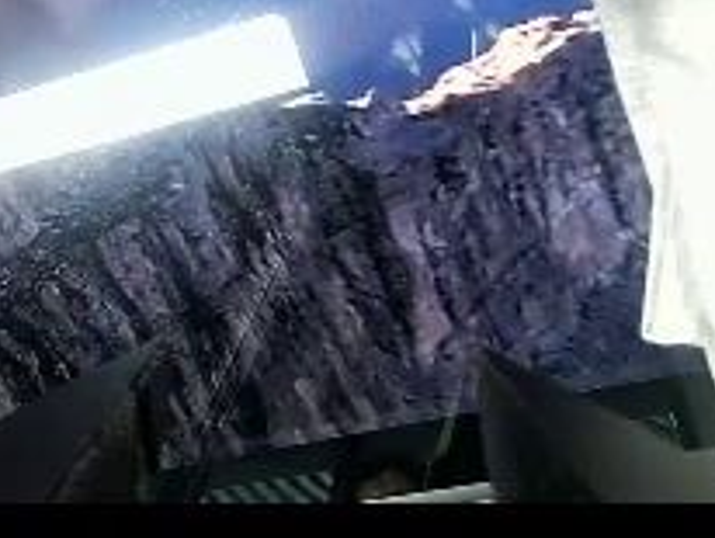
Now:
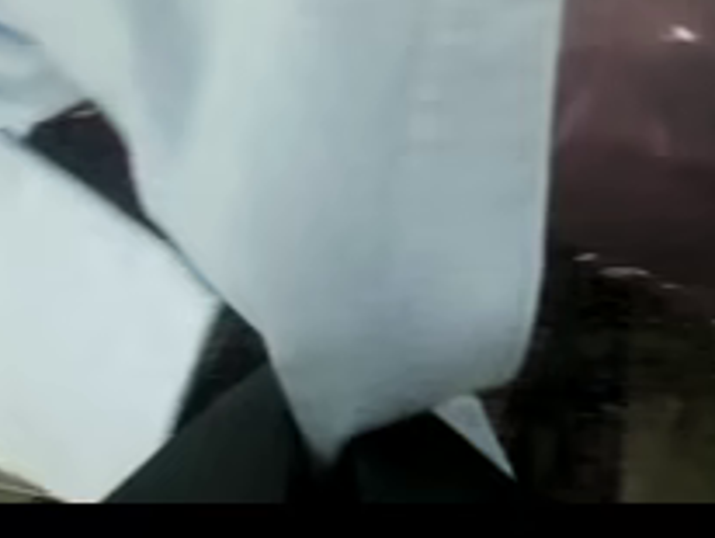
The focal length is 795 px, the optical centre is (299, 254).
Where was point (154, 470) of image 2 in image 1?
on the gripper
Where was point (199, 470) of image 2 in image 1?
on the gripper
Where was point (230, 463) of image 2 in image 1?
on the gripper
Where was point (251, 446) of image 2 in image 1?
on the gripper
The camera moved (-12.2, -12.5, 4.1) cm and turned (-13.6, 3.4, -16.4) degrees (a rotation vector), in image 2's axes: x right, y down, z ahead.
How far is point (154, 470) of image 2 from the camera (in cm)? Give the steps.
Match in image 1: it moves with the camera, so can't triangulate
Estimated depth ≈ 10.4 cm
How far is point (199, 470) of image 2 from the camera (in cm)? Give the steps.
Match in image 1: it moves with the camera, so can't triangulate
Estimated depth ≈ 10.4 cm
